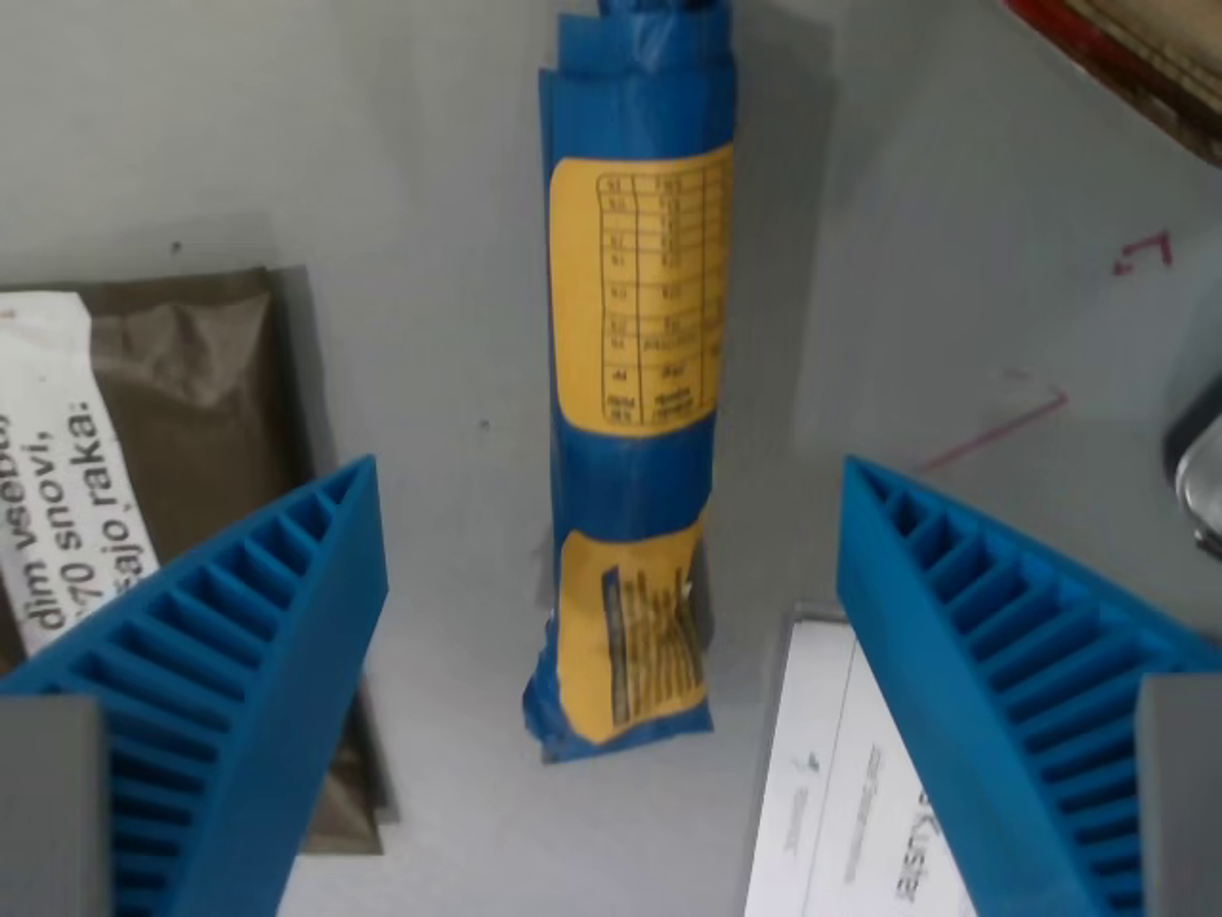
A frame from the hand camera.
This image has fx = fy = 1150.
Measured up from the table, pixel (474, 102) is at 0mm.
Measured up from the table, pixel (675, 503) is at 31mm.
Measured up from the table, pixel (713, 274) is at 28mm.
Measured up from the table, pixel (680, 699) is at 24mm.
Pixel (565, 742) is 27mm above the table.
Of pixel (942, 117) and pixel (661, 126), pixel (942, 117) is lower.
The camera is 232mm above the table.
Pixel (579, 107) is 30mm above the table.
